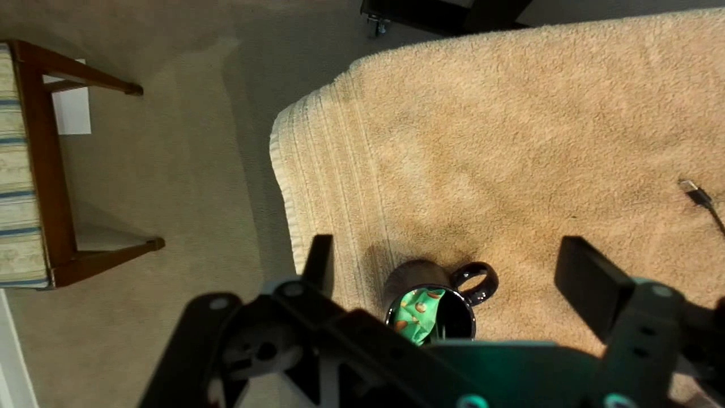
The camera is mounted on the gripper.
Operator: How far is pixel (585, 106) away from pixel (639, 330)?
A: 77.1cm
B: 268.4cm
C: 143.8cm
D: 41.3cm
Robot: D
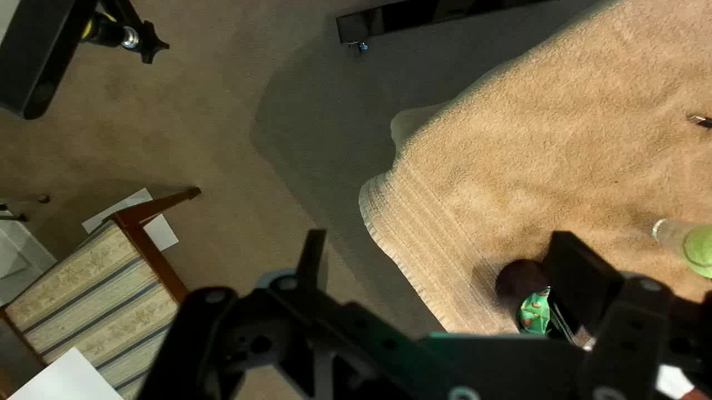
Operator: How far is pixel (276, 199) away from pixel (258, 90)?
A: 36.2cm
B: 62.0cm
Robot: A
